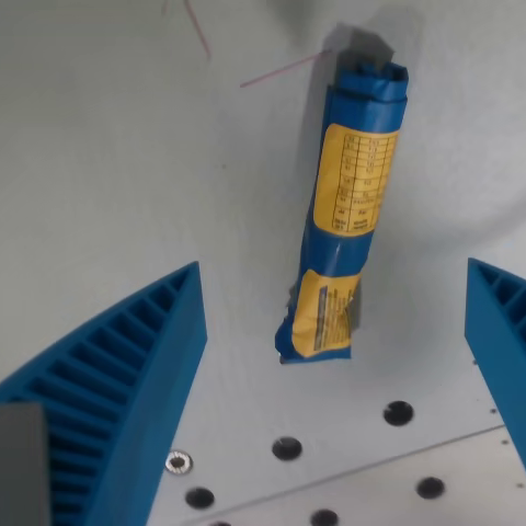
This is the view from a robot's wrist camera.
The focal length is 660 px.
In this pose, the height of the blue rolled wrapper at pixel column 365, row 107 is 4 cm.
